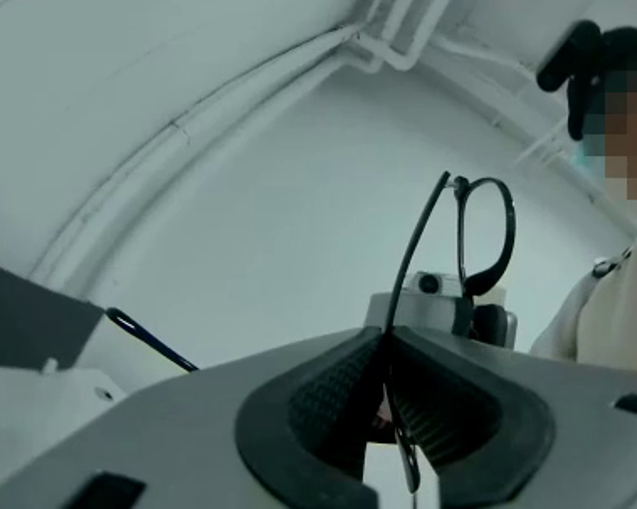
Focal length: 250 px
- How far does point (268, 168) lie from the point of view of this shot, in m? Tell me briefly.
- 1.165 metres, roughly.
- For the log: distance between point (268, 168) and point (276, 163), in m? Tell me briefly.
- Approximately 0.051 metres.
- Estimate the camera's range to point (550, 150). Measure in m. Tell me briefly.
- Its depth is about 1.347 metres.
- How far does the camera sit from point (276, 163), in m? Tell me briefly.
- Around 1.183 metres.
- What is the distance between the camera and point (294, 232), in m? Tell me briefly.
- Approximately 1.103 metres.
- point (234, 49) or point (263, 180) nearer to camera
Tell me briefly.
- Point (234, 49) is closer.
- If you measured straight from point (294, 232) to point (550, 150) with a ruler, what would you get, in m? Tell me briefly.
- roughly 2.044 metres
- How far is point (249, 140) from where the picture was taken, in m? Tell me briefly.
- It's 1.185 metres away.
